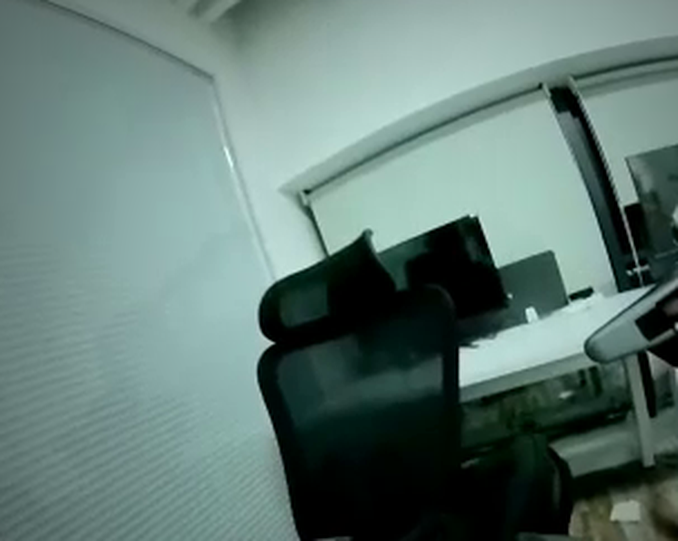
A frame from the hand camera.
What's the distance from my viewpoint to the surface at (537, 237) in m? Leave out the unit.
1.49

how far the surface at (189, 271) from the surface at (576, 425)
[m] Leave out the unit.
2.07

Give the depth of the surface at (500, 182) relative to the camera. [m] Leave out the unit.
1.59

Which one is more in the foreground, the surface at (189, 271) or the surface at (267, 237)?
surface at (189, 271)

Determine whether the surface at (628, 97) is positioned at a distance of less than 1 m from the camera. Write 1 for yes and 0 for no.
0

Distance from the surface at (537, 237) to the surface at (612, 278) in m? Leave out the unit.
0.42

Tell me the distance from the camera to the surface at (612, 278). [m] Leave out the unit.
1.32

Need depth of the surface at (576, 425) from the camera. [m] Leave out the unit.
1.47

